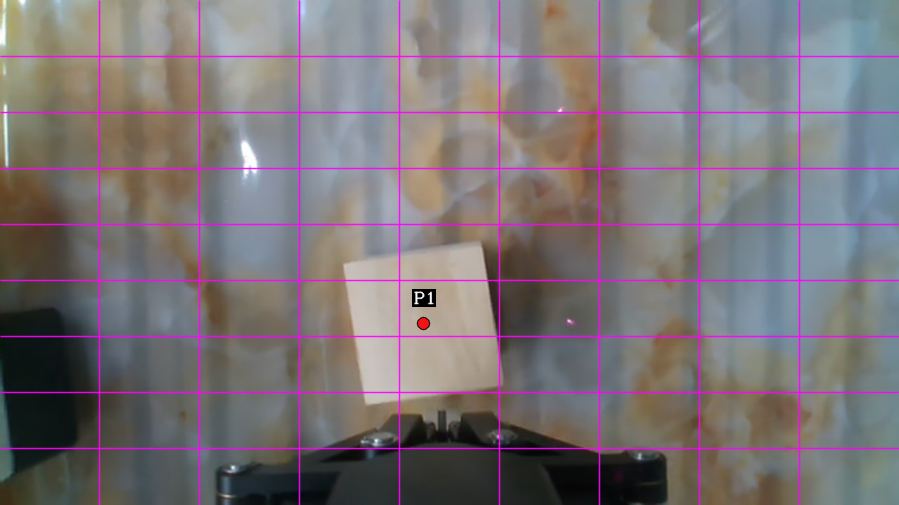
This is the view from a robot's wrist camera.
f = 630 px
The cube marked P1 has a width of 0.058 meters.
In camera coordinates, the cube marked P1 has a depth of 0.262 meters.
